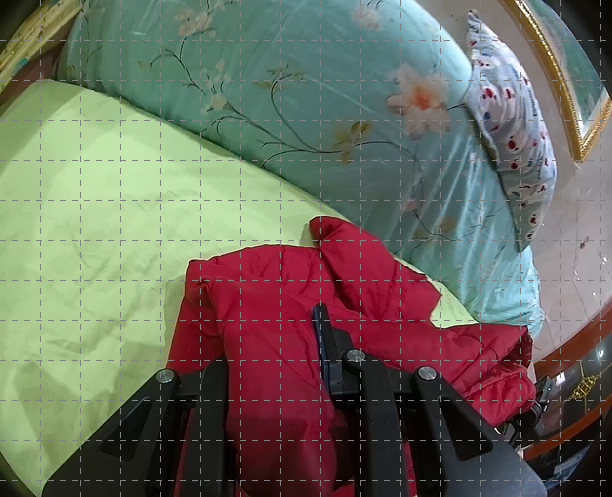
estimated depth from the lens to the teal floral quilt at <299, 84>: 23.0 centimeters.
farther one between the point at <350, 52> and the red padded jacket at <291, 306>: The point at <350, 52>.
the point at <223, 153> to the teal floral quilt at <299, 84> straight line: 13.8 centimeters.
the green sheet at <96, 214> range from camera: 17.0 centimeters.
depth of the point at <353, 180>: 32.7 centimeters.
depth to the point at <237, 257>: 22.6 centimeters.
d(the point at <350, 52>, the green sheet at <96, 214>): 32.6 centimeters.
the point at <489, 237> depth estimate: 43.1 centimeters.
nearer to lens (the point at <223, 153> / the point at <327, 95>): The point at <327, 95>.
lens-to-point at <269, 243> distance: 28.3 centimeters.
